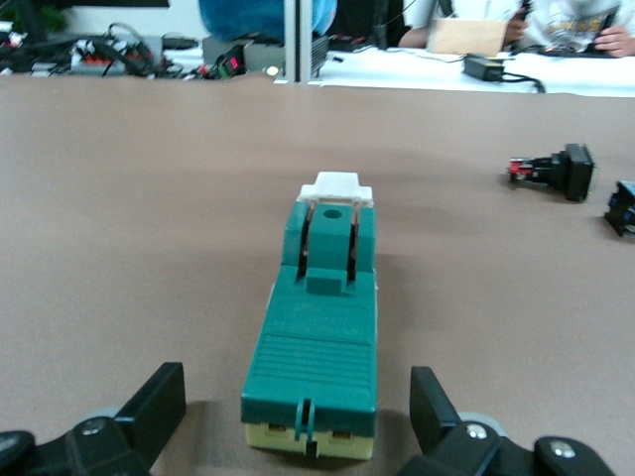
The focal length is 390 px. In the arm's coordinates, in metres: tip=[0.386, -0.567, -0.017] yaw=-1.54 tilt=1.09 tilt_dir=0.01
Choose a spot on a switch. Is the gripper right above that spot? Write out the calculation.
Switch: at (323, 327)
Going straight down, the gripper lands at: (296, 387)
Error right in the image ≈ 0.011 m
Error up in the image ≈ -0.002 m
Image right, in the arm's axes = (cos(yaw), sin(yaw)) = (cos(-1.54), sin(-1.54)) = (0.031, -1.000)
Image up, in the arm's axes = (-sin(yaw), cos(yaw)) = (1.000, 0.031)
Move = error right × image right + error up × image up = 0.011 × (0.031, -1.000) + (-0.002) × (1.000, 0.031) = (-0.002, -0.011) m
Target = tip + move = (0.386, -0.567) + (-0.002, -0.011) = (0.384, -0.578) m
Length of the move = √((-0.002)² + (-0.011)²) = 0.011 m
Lined up (within 0.02 m)? 0.011 < 0.02, so yes
